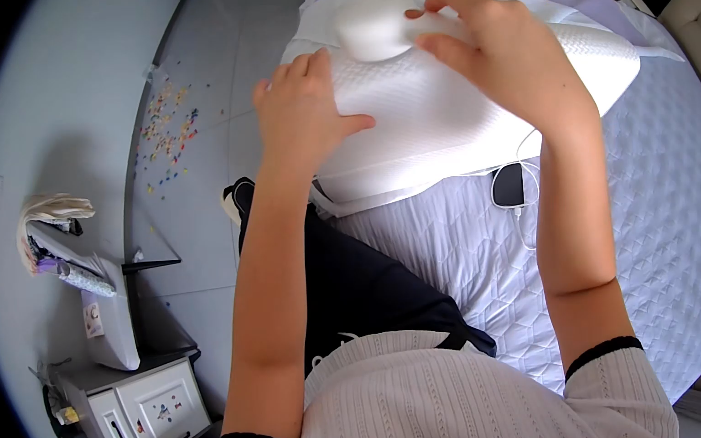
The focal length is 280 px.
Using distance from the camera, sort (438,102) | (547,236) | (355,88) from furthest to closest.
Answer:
1. (438,102)
2. (355,88)
3. (547,236)

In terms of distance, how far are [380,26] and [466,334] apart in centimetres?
41.6

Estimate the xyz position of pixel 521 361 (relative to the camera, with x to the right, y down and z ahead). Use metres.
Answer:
(0.347, 0.304, 0.450)

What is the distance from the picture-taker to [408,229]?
1.764 feet

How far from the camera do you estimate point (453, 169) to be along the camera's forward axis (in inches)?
20.74

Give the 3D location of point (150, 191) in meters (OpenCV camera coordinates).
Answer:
(-1.147, -0.158, 1.285)

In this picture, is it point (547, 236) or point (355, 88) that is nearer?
point (547, 236)

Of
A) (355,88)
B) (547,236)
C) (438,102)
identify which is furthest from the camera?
(438,102)

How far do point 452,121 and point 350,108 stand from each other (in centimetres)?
14.0

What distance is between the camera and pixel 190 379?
3.167ft

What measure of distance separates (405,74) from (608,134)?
2.281 feet

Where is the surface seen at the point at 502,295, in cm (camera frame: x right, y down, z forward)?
(30.0, 15.4, 48.5)

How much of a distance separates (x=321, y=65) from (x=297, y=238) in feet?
0.561

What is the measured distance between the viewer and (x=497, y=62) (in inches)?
5.06

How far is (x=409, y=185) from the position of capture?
0.541 m

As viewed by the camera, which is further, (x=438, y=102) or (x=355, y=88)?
(x=438, y=102)

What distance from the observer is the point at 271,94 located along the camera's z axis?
0.248 m

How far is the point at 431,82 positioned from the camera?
0.258 m

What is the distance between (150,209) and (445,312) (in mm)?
1540

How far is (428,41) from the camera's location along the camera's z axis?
0.167 metres

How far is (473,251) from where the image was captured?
507mm

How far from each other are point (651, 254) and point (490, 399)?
736mm
